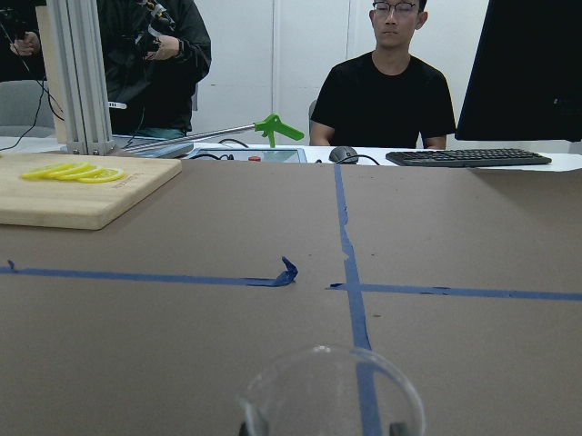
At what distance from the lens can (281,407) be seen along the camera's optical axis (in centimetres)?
20.7

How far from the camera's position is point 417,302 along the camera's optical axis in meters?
0.300

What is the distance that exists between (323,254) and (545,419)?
20.2cm

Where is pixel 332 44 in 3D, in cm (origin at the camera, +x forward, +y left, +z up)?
(239.7, -23.0, 98.5)

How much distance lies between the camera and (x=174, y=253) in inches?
14.33

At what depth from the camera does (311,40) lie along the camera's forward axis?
2.399 metres

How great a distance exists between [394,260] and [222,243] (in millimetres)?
154

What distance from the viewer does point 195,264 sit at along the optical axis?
0.345 metres

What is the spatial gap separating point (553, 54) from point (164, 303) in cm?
73.6

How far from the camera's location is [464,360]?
24.3 cm

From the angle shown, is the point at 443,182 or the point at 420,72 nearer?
the point at 443,182

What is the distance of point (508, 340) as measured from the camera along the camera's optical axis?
0.857ft

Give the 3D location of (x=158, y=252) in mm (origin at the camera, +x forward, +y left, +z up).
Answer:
(365, 116, -32)

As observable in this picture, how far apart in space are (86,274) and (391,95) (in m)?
1.422

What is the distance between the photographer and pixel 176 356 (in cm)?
23.9

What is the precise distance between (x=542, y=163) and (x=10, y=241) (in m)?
1.257

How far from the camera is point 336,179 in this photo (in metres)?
0.602

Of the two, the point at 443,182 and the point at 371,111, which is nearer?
the point at 443,182

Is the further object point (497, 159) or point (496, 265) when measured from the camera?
point (497, 159)

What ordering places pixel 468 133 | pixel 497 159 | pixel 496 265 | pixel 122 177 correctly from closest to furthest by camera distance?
pixel 496 265, pixel 122 177, pixel 468 133, pixel 497 159

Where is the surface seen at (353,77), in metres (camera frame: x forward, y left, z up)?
(1.572, -0.229, 0.520)

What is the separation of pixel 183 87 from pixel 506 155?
121.1 centimetres

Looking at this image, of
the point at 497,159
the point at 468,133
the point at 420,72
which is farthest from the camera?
the point at 420,72
